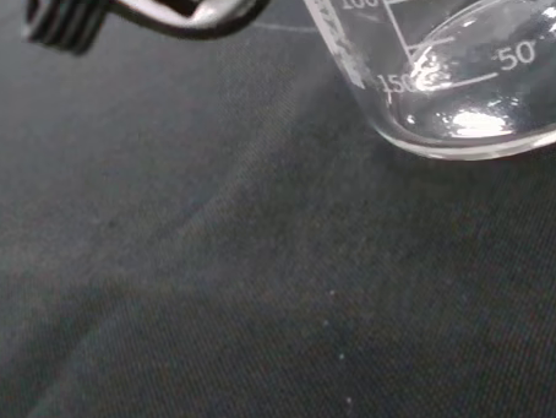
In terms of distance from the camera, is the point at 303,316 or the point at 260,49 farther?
the point at 260,49

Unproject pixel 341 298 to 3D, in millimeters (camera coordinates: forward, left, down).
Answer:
(129, -11, 15)

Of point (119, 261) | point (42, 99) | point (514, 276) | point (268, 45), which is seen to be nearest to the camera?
point (514, 276)

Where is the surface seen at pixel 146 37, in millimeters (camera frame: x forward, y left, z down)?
(275, 48, -63)

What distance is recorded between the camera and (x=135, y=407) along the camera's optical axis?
134 mm

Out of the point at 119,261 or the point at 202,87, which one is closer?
the point at 119,261

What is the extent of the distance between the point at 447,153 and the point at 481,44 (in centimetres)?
2.2

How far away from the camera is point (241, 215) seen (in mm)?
161

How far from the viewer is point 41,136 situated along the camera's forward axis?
25.1cm

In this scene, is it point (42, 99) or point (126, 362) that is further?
point (42, 99)

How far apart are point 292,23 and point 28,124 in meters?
0.105

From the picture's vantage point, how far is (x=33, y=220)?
8.19 inches

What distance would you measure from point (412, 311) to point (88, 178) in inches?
4.75

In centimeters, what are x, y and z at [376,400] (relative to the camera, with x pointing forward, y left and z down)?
(11.0, -1.4, 2.8)

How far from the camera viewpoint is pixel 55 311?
16.9 cm

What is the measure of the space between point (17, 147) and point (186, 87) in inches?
2.68

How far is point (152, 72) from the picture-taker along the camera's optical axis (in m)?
0.246

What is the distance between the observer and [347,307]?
0.415 feet

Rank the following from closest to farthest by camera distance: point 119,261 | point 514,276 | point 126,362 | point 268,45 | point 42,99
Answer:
point 514,276 < point 126,362 < point 119,261 < point 268,45 < point 42,99

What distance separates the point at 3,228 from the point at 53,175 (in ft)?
0.068

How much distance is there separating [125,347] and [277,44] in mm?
105

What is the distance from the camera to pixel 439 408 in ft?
0.343

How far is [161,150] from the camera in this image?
202mm
